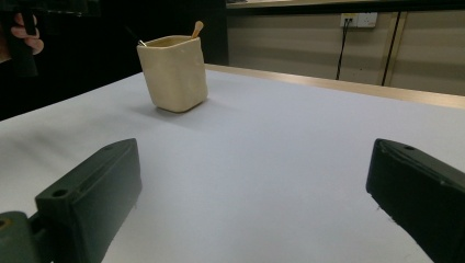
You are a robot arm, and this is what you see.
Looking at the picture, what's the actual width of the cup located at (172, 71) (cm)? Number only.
9.9
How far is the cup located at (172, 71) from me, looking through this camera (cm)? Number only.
35.9
